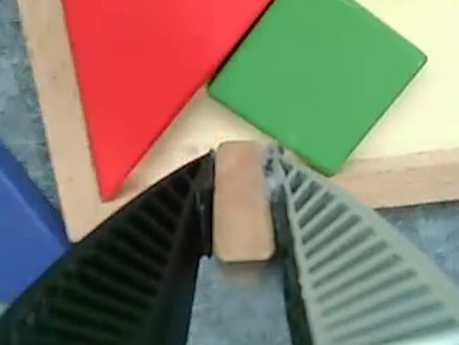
<question>From where this photo was taken, how far away is the green square in cm? No need to be exact. Answer in JSON.</question>
<answer>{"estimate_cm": 14}</answer>
<question>Would the green square go between two walls 7.2 cm apart? Answer in JSON.</question>
<answer>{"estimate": true}</answer>
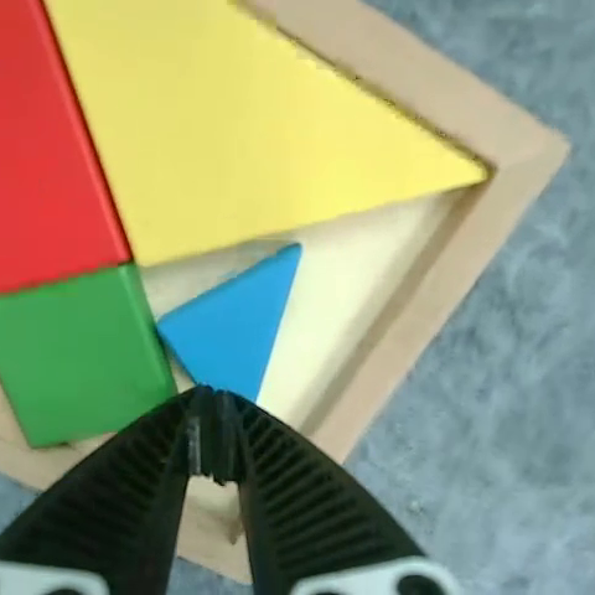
<question>From where this photo was taken, how far away is the yellow triangle located at (237, 113) in cm? No need to be exact. Answer in JSON.</question>
<answer>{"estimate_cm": 10}</answer>
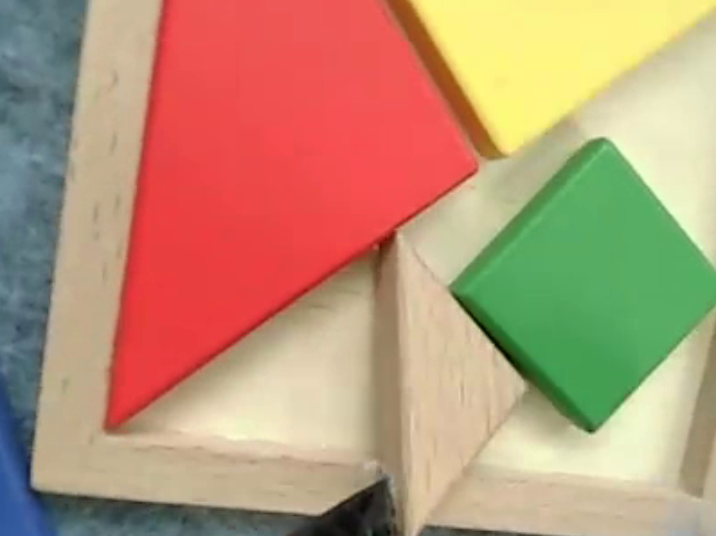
<question>From where this photo was taken, how far away is the yellow triangle located at (563, 29) in cm? No need to be exact. Answer in JSON.</question>
<answer>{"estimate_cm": 13}</answer>
